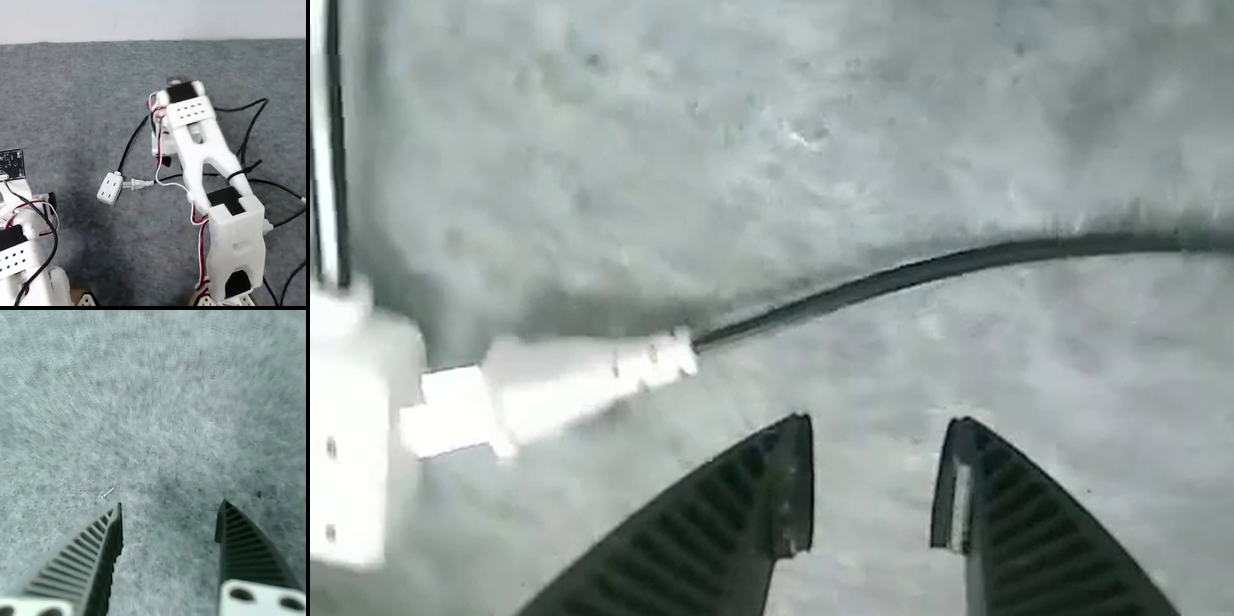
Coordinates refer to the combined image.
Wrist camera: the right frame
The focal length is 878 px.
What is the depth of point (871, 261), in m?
0.165
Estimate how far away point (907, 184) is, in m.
0.158
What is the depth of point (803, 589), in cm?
20.8
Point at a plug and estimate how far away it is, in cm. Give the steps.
Location: (566, 386)
Opposite edges: (404, 444), (639, 336)
Apparent span = sqrt((639 - 404)**2 + (444 - 336)**2) = 259 px
True span ~ 5.0 cm
Depth = focal length * true span / apparent span = 878 * 5.0 / 259 = 16.9 cm
